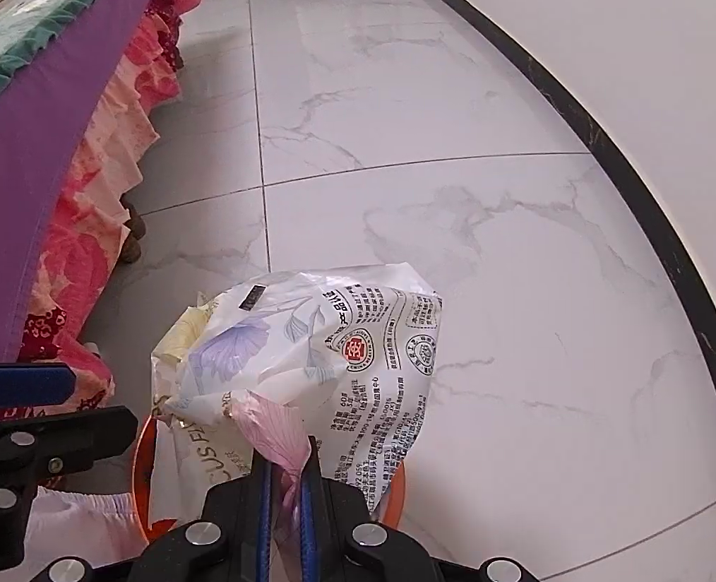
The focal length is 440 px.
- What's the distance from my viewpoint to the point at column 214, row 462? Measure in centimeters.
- The depth is 11.1 centimeters.
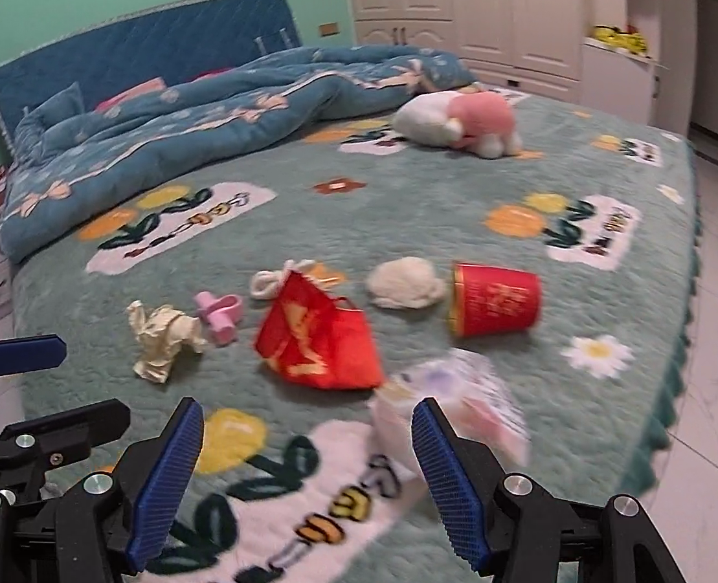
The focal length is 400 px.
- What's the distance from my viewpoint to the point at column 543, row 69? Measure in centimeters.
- The depth is 180.1 centimeters.
